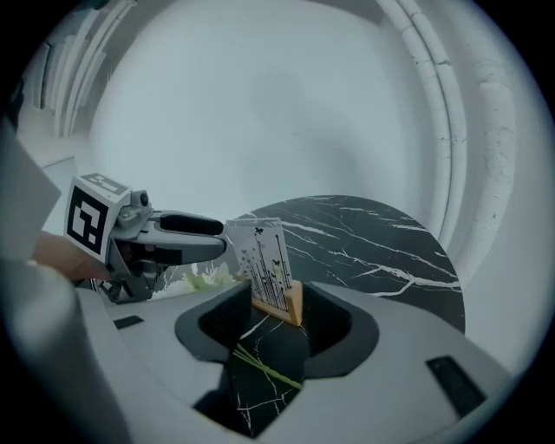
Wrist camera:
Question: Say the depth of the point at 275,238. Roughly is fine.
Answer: 13cm

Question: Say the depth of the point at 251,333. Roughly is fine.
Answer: 15cm

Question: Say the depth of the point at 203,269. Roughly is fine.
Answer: 34cm

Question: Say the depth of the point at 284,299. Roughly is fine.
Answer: 15cm

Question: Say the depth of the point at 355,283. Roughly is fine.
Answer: 17cm

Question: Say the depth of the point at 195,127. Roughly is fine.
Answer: 54cm

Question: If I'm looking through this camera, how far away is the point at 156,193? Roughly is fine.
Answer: 77cm

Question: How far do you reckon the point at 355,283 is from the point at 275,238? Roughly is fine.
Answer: 15cm

